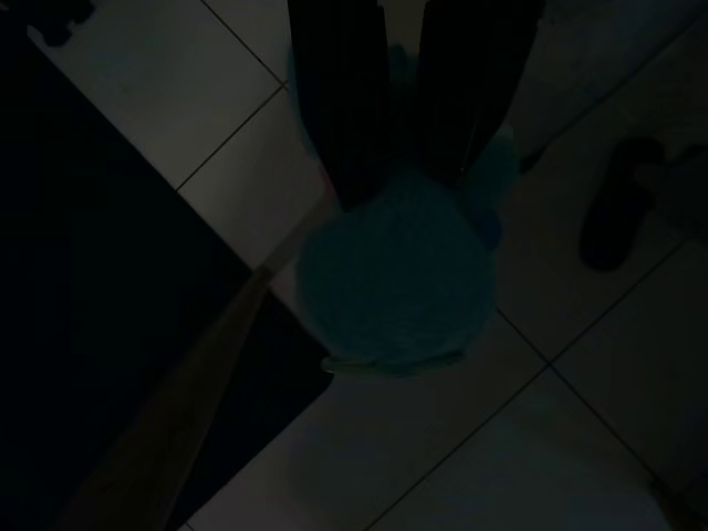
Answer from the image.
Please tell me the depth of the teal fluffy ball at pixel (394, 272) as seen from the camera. 89 mm
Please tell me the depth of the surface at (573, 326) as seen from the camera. 684 mm
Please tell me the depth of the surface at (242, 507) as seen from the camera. 744 mm
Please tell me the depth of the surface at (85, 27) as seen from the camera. 686 mm
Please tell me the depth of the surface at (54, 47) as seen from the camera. 693 mm
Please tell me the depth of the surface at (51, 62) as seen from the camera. 684 mm
